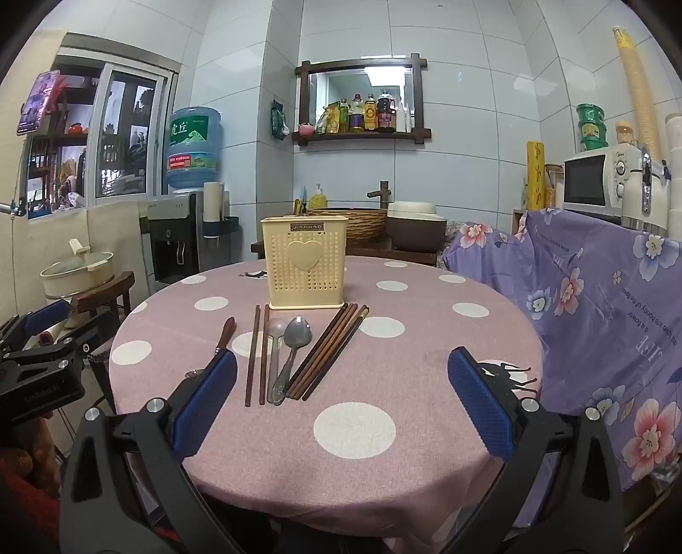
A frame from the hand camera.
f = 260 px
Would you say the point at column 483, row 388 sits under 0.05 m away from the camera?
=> no
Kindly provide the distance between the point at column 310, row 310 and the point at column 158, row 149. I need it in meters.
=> about 1.267 m
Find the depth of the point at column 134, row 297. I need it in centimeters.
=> about 94.3 cm
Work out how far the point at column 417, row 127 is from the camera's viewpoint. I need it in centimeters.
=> about 118.8 cm
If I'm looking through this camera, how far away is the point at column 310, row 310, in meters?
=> about 0.446 m
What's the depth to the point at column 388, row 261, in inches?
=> about 31.6 in
